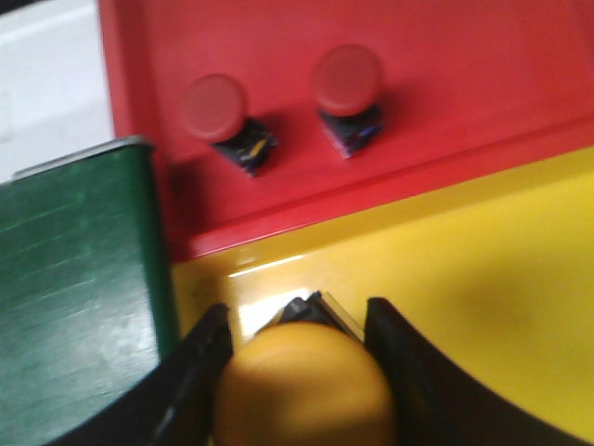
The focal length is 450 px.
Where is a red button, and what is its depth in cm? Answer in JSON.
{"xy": [347, 74], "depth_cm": 23.6}
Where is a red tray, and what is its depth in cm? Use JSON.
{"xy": [489, 88], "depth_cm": 29.7}
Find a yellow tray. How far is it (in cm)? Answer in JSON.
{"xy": [484, 260], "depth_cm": 28.2}
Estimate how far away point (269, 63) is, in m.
0.33
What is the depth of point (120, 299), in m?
0.24
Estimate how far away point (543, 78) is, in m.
0.29
